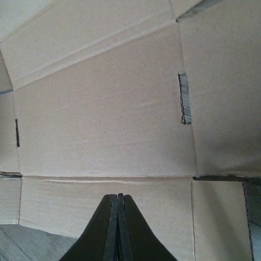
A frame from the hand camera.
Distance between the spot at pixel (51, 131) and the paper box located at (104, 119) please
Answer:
6.0 centimetres
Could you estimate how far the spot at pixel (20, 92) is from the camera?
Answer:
21.4 centimetres
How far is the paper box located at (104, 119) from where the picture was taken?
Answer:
15.8 centimetres
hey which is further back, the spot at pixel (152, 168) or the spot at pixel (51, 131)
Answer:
the spot at pixel (51, 131)
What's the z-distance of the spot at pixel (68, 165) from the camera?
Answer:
17.7 centimetres
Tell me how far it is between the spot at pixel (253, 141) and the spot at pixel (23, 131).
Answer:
20.0 centimetres
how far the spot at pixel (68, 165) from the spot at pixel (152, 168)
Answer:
7.8 centimetres
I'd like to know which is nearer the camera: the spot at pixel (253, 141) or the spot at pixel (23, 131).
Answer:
the spot at pixel (253, 141)
